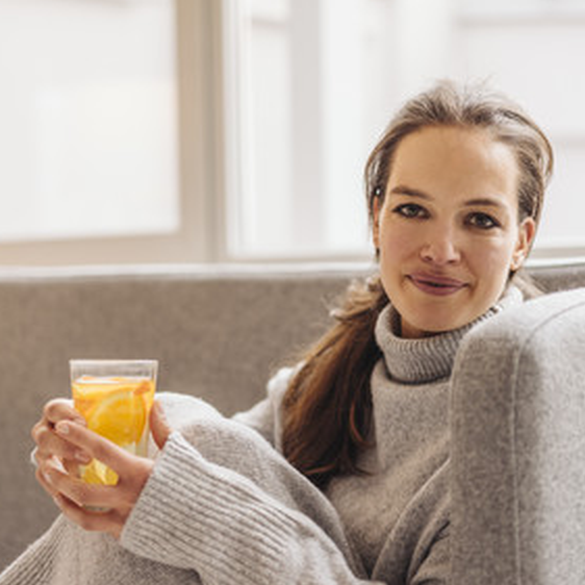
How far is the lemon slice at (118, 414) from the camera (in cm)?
119.1
